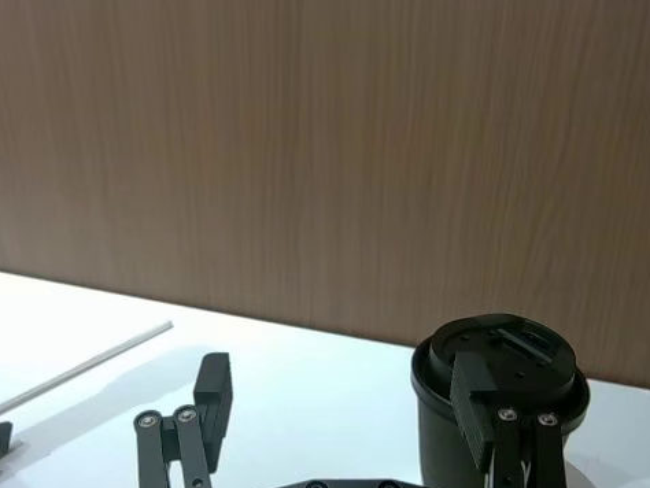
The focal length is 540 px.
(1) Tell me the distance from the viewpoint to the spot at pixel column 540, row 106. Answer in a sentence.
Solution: From the lens, the spot at pixel column 540, row 106 is about 38.2 cm away.
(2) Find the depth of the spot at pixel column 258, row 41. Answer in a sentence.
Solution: As far as I can tell, the spot at pixel column 258, row 41 is 42.2 cm from the camera.
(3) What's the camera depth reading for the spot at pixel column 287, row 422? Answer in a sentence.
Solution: The spot at pixel column 287, row 422 is at a depth of 38.7 cm.
